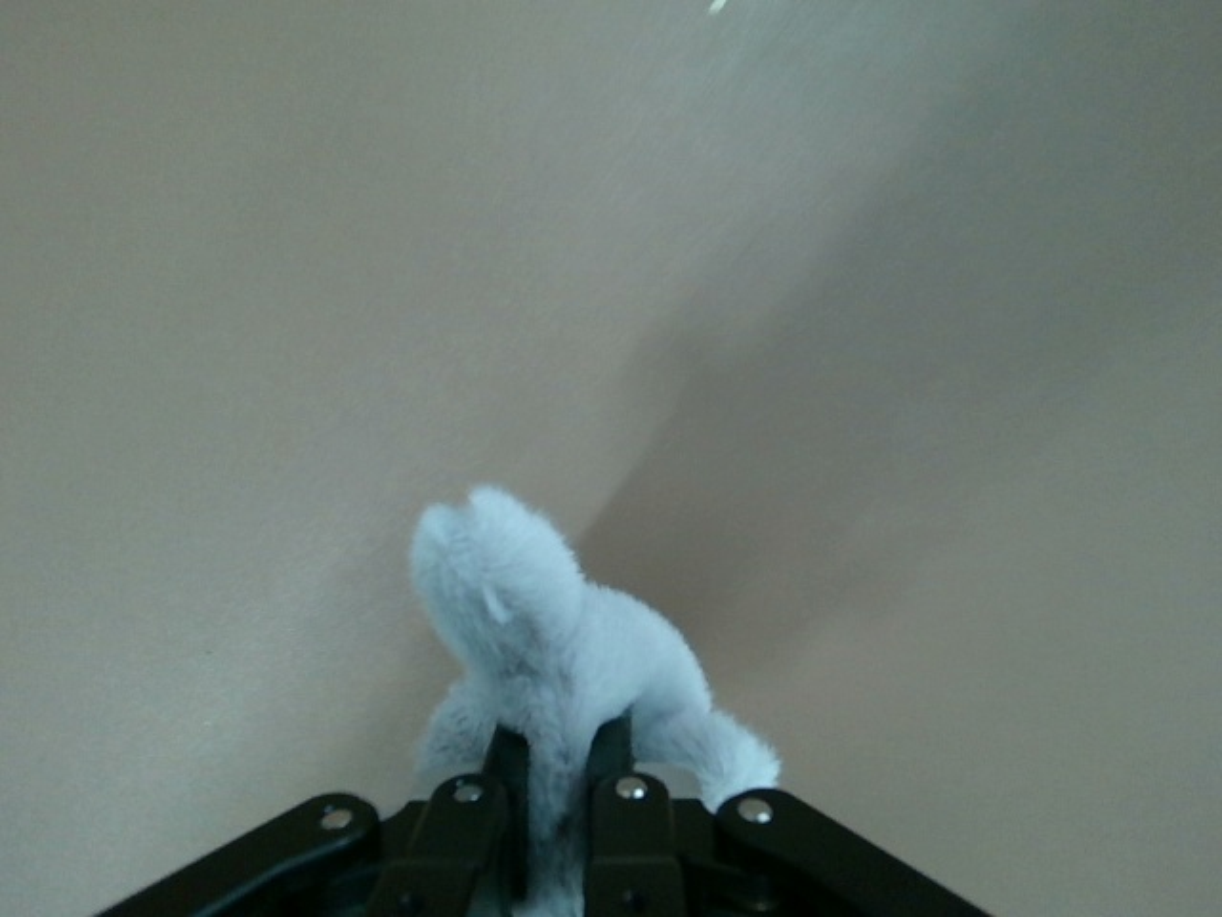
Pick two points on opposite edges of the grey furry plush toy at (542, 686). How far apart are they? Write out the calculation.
True size ~ 5.6 cm
Opposite edges: (420, 770), (653, 611)
Size in pixels = sqrt((653 - 420)**2 + (770 - 611)**2) = 282 px
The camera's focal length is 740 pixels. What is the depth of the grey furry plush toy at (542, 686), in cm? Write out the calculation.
Distance = focal length * true size / size in pixels = 740 * 5.6 / 282 = 14.7 cm
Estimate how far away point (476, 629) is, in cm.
14.2
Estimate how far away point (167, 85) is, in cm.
22.4
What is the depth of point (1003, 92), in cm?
22.2
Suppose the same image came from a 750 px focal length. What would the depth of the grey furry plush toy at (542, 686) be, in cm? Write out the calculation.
Distance = focal length * true size / size in pixels = 750 * 5.6 / 282 = 14.9 cm
